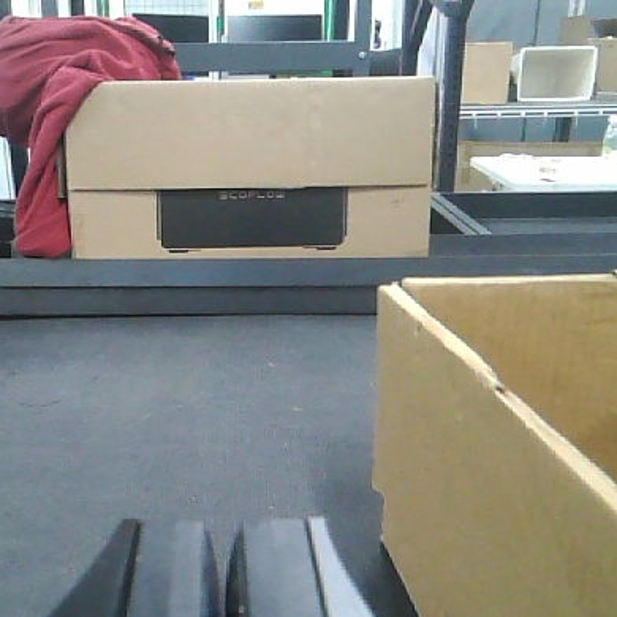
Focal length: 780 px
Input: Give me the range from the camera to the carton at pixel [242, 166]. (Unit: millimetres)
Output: about 946 mm
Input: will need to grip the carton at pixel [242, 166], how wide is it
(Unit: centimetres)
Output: about 20.7 cm
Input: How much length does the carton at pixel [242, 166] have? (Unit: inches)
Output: about 17.5 in
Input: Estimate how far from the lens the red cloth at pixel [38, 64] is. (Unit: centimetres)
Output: about 94.9 cm
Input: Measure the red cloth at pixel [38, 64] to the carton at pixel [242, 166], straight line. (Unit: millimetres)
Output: about 276 mm
